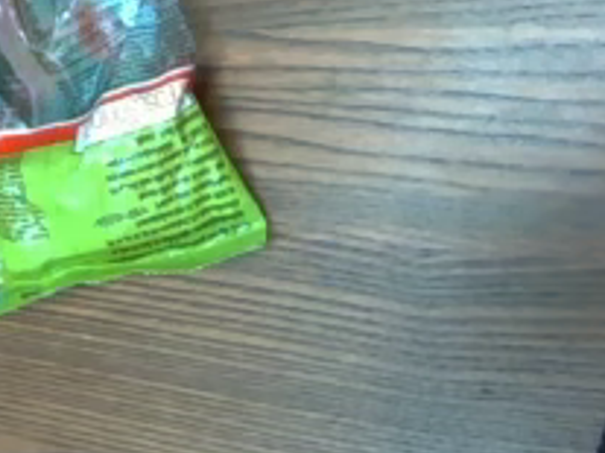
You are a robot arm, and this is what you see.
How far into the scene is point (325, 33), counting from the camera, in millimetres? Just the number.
326
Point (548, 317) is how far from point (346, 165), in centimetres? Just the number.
7.8
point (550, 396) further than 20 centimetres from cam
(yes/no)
yes
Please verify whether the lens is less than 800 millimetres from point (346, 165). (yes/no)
yes
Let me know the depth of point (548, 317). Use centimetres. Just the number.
31.8
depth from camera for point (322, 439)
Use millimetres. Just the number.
345
